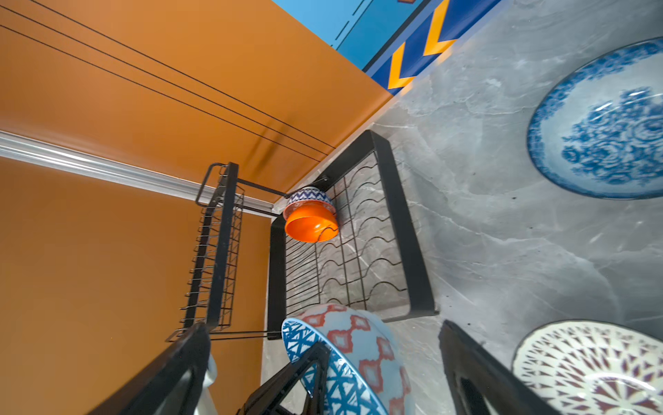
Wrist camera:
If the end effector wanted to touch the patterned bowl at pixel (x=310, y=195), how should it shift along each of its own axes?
Left: 22 mm, down: 117 mm and forward: 367 mm

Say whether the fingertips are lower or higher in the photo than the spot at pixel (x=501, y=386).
Higher

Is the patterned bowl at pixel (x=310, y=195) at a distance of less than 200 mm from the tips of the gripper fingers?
No

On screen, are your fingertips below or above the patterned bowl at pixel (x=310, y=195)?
Below

